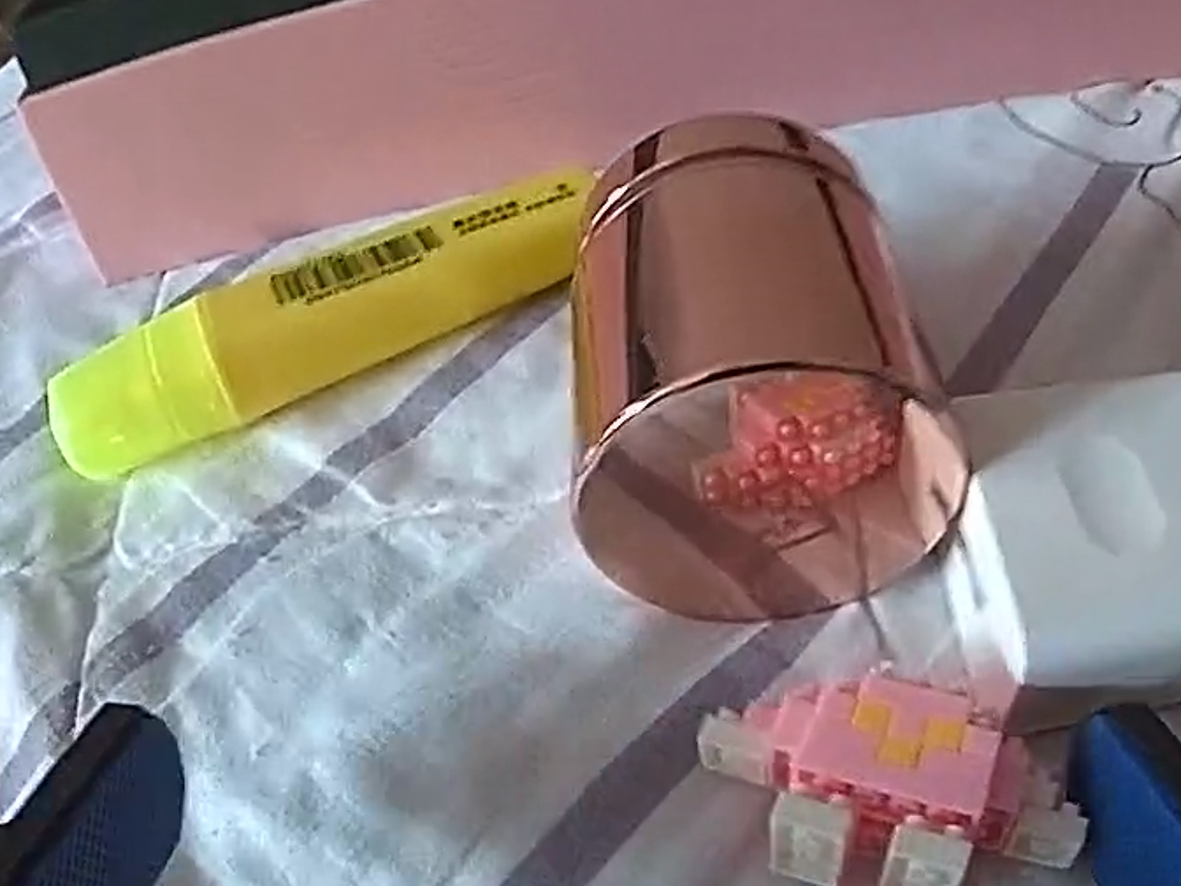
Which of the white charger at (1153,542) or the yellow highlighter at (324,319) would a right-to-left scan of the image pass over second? the yellow highlighter
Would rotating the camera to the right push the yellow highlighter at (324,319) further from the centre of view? yes
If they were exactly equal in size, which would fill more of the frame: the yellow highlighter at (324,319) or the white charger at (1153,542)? the white charger
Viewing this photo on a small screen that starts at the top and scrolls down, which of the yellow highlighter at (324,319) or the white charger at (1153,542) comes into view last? the white charger
